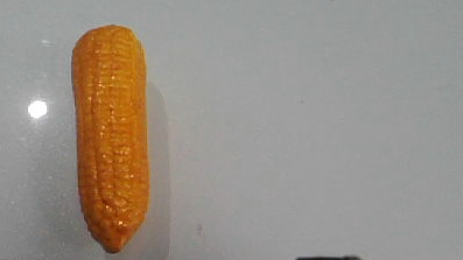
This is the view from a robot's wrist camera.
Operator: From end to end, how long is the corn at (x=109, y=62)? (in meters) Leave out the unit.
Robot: 0.13
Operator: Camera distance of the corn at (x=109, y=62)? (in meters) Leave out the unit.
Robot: 0.32
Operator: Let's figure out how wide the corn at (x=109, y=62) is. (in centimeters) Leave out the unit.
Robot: 4
